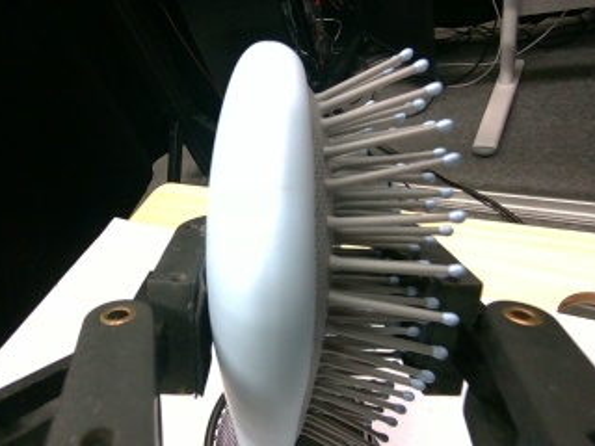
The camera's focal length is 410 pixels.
- Report the depth value at pixel (588, 244).
- 36.0cm
- Report the depth value at pixel (489, 274).
- 36.6cm
- Report the depth value at pixel (525, 259).
- 36.6cm
- Report the depth value at pixel (471, 78).
- 160.6cm
- Report the depth value at pixel (582, 138).
- 126.0cm
- Report the depth value at pixel (235, 32).
- 144.2cm
